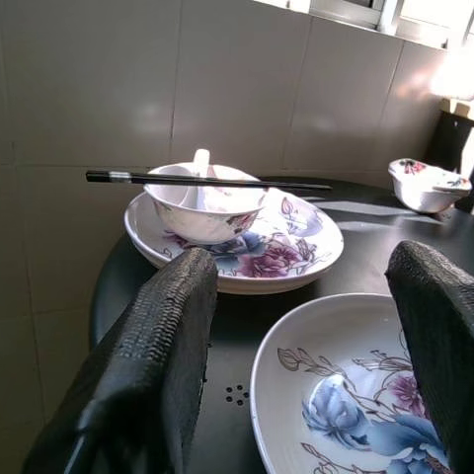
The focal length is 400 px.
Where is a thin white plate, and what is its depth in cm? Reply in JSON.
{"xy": [336, 405], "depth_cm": 24.9}
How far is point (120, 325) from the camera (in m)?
0.066
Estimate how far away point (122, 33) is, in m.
0.461
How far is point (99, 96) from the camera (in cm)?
48.1
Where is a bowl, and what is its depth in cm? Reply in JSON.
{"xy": [429, 188], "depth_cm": 59.8}
